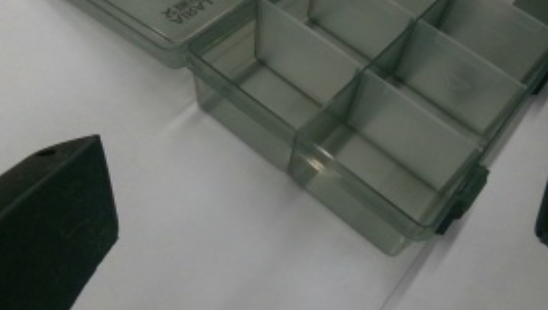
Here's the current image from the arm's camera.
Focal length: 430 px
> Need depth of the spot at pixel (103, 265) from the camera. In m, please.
0.181m.
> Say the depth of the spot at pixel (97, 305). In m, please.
0.173m.
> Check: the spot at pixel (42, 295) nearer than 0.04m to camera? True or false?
False.
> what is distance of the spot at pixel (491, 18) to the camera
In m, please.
0.239m.
